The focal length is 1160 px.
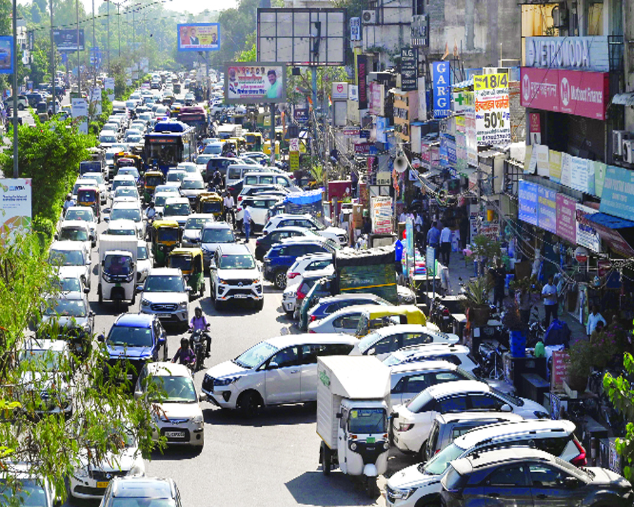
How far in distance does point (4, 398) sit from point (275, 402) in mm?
12963

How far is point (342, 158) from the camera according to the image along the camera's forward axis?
62.4 m

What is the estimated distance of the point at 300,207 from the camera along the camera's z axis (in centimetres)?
4825

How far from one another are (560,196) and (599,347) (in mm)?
9378

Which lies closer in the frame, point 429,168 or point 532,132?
point 532,132

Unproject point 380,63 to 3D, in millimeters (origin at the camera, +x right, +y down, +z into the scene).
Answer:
(4196, -12548, 76500)

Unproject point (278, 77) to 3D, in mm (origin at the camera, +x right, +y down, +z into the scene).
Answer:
(-2587, -11715, 77062)

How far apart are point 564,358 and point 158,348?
9631 millimetres

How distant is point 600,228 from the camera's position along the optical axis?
89.7 ft

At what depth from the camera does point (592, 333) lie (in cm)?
2377

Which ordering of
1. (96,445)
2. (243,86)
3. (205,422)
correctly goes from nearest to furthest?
(96,445), (205,422), (243,86)

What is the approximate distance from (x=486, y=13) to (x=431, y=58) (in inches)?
133

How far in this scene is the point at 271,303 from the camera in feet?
119

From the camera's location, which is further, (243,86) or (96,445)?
(243,86)

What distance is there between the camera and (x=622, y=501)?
52.0 feet

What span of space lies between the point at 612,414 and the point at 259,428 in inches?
274

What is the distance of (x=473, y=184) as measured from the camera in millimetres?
38469

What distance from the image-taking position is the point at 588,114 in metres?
29.3

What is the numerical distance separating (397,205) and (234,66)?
31603 millimetres

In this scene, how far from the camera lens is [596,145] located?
31.0 m

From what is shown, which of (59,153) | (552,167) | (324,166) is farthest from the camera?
(324,166)

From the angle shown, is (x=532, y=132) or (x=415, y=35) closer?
(x=532, y=132)

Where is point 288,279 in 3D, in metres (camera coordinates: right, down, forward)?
(-0.89, 0.79, 35.94)
